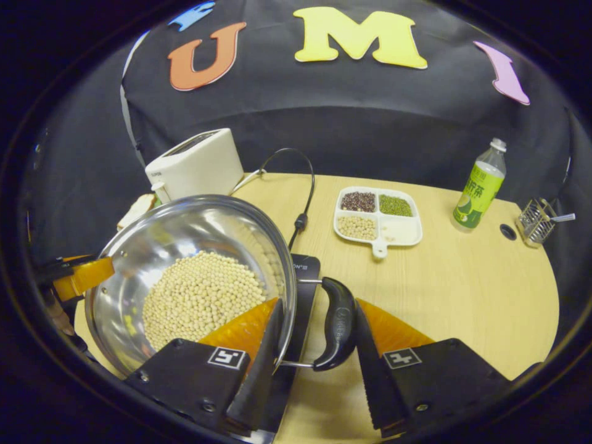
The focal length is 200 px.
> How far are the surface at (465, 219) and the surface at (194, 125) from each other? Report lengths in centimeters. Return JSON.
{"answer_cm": 80.6}
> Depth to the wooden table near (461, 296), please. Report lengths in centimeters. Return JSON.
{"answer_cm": 19.5}
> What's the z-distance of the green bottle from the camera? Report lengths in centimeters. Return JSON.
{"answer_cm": 22.1}
